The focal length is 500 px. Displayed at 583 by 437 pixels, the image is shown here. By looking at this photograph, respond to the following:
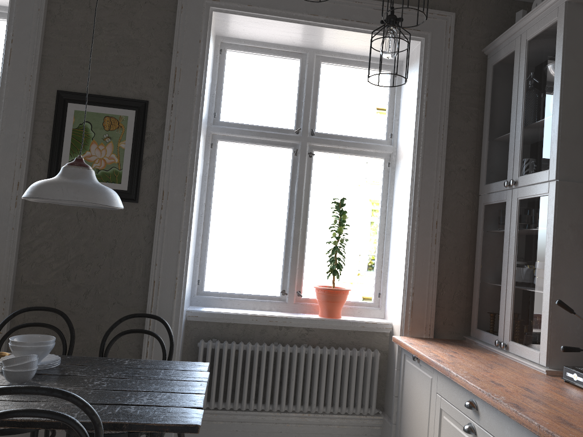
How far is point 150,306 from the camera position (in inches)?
116

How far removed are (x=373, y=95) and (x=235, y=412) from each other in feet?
17.5

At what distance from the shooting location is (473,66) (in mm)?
3350

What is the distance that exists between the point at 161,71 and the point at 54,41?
64 centimetres

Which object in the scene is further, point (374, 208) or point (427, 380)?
point (374, 208)

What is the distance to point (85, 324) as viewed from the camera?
2929 mm

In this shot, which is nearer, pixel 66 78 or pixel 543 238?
pixel 543 238

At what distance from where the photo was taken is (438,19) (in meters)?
3.30

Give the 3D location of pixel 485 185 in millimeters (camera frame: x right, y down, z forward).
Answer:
(1084, -205, 3165)

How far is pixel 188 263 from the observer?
120 inches

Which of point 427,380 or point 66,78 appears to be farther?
point 66,78

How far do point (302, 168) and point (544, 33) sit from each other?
168cm

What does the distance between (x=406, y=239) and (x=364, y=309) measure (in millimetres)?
635

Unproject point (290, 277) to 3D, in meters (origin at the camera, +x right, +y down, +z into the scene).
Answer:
(-0.16, 0.41, 3.48)

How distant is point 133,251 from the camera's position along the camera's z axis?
9.80 ft

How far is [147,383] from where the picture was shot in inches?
84.2

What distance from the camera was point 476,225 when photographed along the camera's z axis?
330cm

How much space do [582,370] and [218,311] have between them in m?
2.05

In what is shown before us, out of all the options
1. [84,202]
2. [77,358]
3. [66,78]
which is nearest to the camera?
[84,202]

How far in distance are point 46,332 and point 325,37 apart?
2.51m

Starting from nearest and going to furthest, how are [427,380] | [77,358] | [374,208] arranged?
[77,358]
[427,380]
[374,208]

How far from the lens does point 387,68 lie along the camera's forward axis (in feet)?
12.1

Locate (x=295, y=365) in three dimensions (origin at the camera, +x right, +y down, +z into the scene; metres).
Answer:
(-0.11, 0.93, 3.20)
